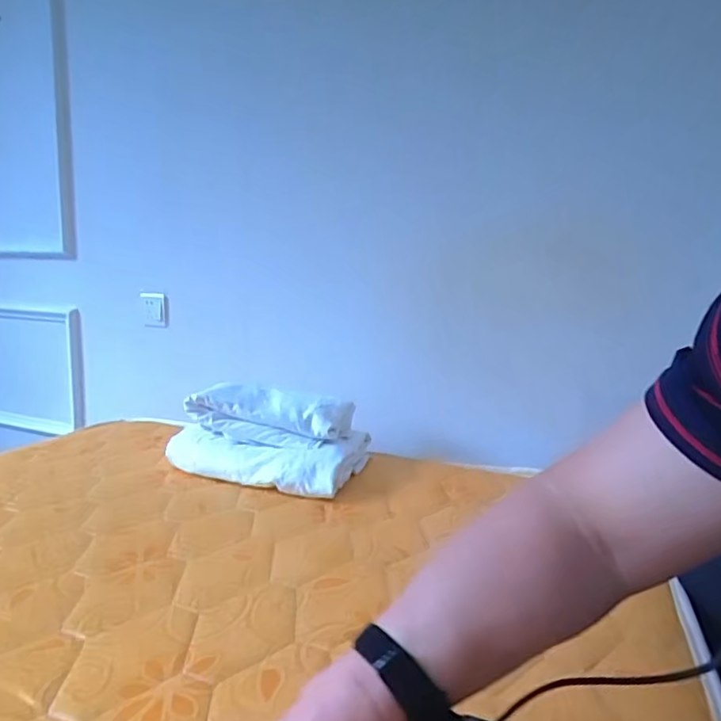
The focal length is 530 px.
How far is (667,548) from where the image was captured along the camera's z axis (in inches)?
12.95

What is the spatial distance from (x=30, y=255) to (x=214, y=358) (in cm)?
63.1

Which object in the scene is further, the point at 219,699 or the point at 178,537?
the point at 178,537

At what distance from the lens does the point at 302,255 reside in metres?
1.20

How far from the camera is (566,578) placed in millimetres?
346

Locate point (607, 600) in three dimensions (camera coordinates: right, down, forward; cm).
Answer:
(16.3, 15.9, 35.1)

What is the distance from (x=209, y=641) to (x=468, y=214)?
0.78 m

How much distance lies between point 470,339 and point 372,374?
45.0 cm

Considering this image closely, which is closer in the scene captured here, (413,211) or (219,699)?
(219,699)

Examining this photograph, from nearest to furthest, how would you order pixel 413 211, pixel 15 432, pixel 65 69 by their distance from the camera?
pixel 413 211
pixel 65 69
pixel 15 432

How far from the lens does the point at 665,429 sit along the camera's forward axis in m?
0.32

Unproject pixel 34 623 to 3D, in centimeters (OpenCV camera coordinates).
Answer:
(-33.4, 27.0, 54.5)

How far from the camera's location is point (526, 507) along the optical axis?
36.2 cm

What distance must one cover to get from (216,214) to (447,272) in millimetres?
483

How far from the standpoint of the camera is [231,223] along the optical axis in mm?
1052

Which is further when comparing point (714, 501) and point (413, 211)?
point (413, 211)

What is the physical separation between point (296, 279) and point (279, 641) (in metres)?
0.91

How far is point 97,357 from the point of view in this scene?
1613 mm

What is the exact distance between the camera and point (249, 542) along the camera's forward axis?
0.71m

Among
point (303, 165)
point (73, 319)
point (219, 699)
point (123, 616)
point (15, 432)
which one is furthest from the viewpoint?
point (15, 432)

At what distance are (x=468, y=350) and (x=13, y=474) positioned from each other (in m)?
0.99

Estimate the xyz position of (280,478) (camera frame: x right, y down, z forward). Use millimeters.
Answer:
(-129, 188, 850)

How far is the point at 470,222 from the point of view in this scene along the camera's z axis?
99.2 centimetres
